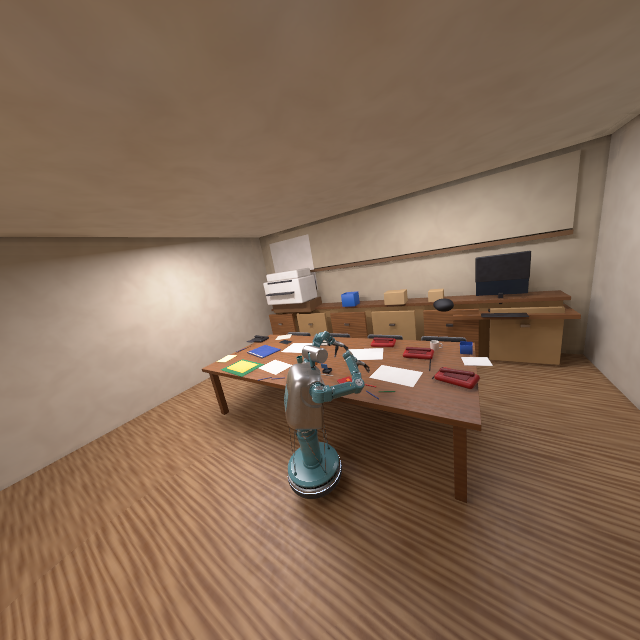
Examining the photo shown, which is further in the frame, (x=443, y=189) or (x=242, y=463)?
(x=443, y=189)

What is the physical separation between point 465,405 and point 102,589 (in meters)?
2.821

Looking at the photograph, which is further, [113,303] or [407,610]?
[113,303]

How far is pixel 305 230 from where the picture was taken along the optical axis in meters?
5.009

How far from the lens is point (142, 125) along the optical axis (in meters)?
1.243

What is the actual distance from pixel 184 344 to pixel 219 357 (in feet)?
2.622

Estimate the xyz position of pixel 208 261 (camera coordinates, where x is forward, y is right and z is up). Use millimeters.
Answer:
(4681, -2307, 1210)

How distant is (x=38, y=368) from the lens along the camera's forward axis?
2.815 metres

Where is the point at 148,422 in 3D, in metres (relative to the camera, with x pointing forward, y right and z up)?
(3.443, -2.610, -1.560)

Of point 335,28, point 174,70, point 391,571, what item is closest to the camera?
point 335,28

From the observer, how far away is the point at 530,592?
123.0 centimetres

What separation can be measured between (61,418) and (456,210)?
6313 mm

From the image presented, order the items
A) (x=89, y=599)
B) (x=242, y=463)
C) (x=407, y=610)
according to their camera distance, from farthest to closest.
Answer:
(x=242, y=463) > (x=89, y=599) > (x=407, y=610)

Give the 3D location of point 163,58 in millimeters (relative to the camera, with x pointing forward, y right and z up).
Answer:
(901, -623, 1042)

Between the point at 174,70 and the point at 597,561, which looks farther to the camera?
the point at 597,561

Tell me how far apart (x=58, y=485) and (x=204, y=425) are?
1.499 meters

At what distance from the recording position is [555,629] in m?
1.105

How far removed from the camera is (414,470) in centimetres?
200.8

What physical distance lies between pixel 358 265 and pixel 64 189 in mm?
3954

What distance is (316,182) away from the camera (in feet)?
8.438

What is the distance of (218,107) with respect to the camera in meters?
1.206

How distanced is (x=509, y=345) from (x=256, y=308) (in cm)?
505.6

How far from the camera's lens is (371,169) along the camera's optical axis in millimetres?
2461
